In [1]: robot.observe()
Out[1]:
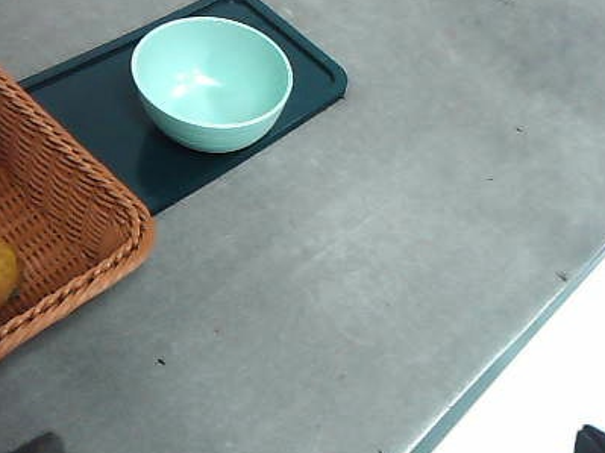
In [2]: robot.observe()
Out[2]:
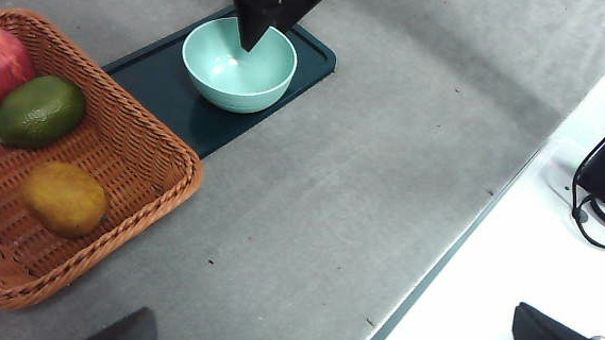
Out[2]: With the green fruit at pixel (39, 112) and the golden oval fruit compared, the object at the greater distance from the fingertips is the green fruit.
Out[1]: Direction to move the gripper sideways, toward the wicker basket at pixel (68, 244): left.
